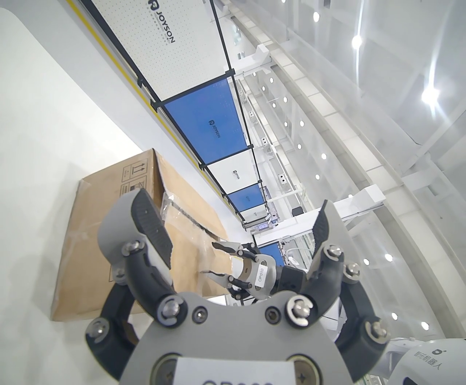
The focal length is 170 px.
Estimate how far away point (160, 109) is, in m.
2.47
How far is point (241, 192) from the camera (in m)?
4.64
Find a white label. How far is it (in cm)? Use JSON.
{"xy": [263, 269], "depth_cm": 29.5}
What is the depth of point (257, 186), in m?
4.59
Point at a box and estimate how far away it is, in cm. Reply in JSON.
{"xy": [101, 190], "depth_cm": 28.6}
